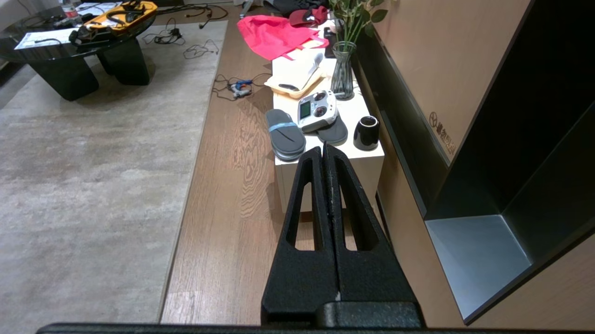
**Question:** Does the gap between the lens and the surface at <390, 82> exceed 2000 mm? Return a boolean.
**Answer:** false

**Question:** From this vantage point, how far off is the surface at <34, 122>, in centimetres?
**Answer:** 189.6 cm

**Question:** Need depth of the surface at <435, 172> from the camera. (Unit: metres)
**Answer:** 0.831 m

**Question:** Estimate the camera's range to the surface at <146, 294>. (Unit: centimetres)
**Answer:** 111.7 cm

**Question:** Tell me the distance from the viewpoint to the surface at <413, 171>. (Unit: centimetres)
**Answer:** 97.3 cm

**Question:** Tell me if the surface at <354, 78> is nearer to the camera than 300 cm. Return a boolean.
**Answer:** true

